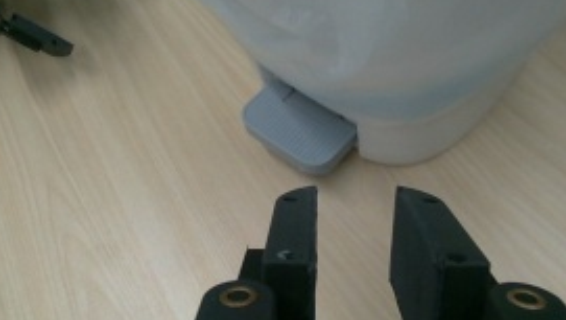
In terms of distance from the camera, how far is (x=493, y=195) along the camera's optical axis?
10.30 inches

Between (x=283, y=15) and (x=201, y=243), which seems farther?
(x=201, y=243)

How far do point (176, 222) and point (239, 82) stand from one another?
11.0 cm

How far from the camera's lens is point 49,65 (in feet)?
1.20

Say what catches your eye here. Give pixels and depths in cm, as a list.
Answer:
- pedal (303, 132): 26.6 cm

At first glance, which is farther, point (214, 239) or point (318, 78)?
point (214, 239)

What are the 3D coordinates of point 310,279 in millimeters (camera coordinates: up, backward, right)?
(-20, -76, 5)

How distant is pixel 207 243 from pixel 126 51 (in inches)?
6.93

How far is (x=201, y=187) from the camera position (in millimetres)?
293

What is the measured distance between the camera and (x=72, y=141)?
0.33 metres

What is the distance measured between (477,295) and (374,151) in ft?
0.65

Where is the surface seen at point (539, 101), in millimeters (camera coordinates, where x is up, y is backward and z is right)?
(38, -288, 167)

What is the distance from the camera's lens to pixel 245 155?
300mm

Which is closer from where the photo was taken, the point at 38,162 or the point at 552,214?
the point at 552,214

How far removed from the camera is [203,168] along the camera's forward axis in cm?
30.0

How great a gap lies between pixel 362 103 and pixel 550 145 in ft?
0.47

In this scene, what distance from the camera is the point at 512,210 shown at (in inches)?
10.06

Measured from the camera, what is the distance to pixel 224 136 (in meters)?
0.31
